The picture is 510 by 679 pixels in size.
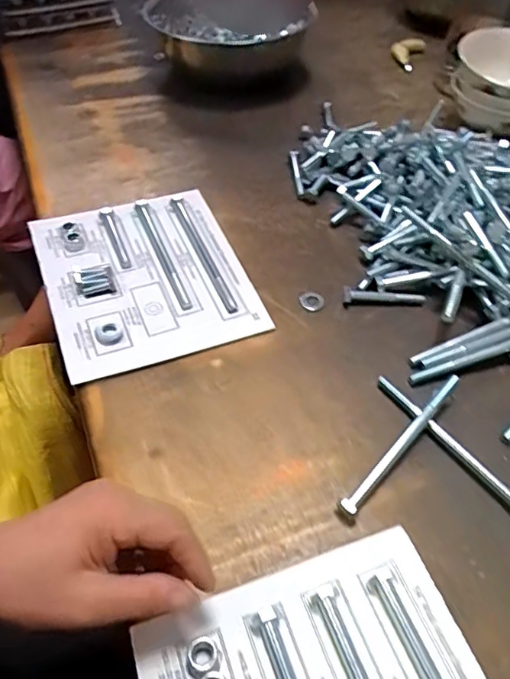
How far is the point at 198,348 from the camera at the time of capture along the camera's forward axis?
0.486m

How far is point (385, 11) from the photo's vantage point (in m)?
1.082

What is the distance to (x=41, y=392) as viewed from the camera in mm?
834

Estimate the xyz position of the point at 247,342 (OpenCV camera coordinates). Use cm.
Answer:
(-0.7, 0.3, 49.4)

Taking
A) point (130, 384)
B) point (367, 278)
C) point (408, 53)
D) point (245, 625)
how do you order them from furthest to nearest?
point (408, 53) → point (367, 278) → point (130, 384) → point (245, 625)

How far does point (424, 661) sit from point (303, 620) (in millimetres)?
73

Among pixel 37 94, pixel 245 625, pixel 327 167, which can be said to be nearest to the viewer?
pixel 245 625

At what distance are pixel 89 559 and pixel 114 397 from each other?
194 mm

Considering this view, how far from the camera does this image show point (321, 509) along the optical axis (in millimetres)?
395

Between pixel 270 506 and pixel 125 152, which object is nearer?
pixel 270 506

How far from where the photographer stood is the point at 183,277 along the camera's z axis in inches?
21.07

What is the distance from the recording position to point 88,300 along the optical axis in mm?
511

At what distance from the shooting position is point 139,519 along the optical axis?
282mm

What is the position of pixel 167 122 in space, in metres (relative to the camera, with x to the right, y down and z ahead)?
(-0.122, -0.304, 0.743)

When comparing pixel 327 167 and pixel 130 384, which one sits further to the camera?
pixel 327 167

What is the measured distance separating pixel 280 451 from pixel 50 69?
29.59 inches

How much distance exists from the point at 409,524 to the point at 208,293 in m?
0.278

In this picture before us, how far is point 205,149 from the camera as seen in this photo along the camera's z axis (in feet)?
2.280

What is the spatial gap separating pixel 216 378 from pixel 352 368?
123mm

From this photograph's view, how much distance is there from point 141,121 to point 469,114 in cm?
44.5

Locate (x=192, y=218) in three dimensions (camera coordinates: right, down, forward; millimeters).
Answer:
(-71, -136, 596)

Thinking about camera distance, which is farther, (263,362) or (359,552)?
(263,362)

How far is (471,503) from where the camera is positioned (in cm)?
40.4
